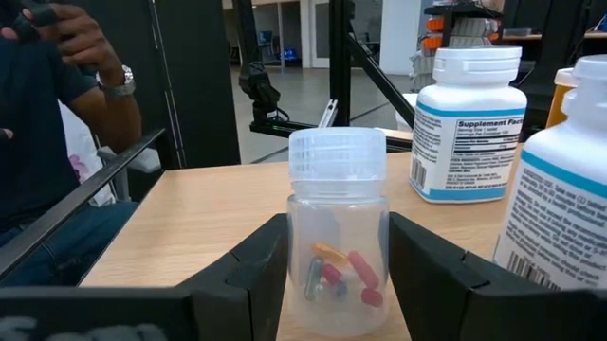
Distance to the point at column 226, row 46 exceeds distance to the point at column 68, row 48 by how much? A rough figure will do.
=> Approx. 180 centimetres.
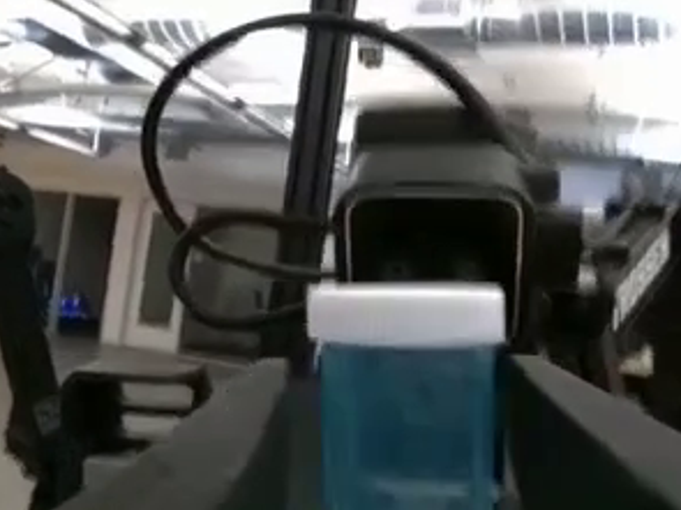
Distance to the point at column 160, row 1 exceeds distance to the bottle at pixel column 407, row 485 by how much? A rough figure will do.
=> Approx. 354 centimetres.
